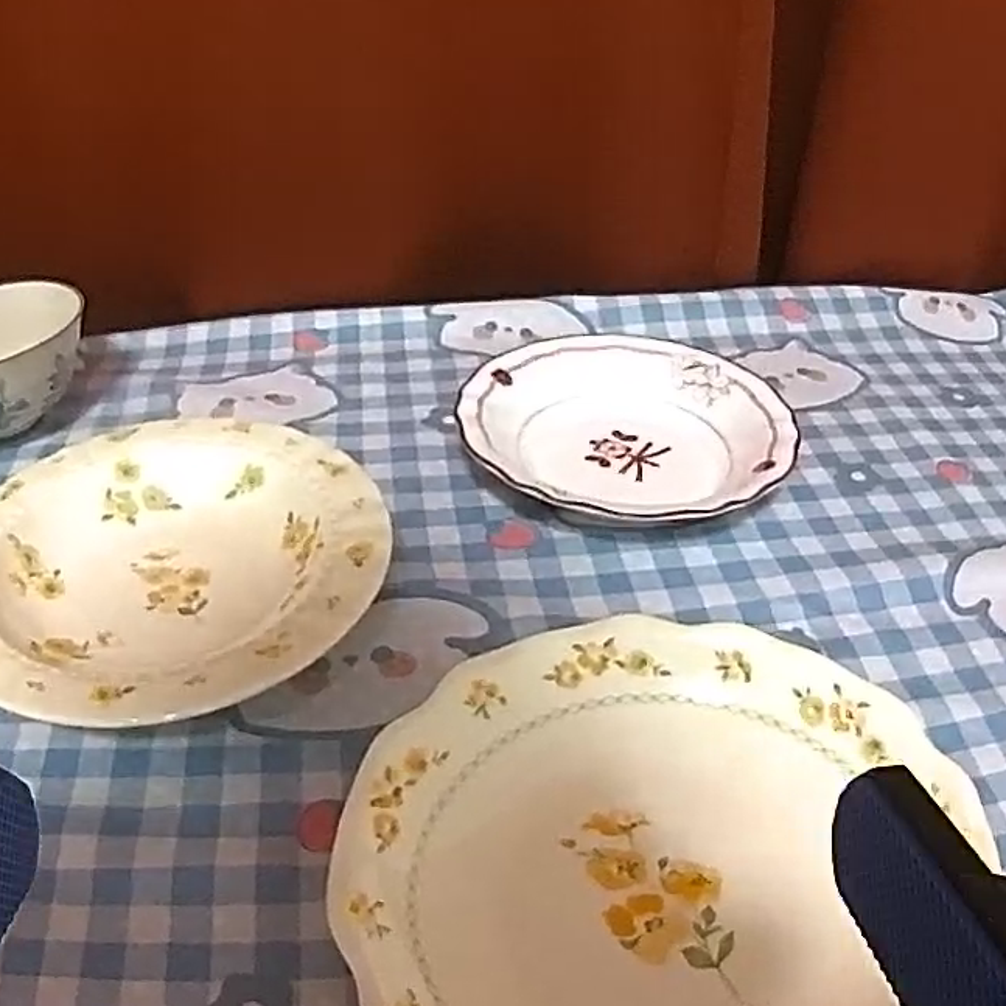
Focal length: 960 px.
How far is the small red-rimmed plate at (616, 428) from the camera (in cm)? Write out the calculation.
Real span ≈ 17.5 cm
Opposite edges: (459, 429), (796, 429)
Apparent span = 796 − 459 = 337 px
Depth = focal length × real span / apparent span = 960 × 17.5 / 337 = 49.9 cm
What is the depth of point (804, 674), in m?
0.33
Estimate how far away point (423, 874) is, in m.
0.29
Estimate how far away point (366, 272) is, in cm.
64.4
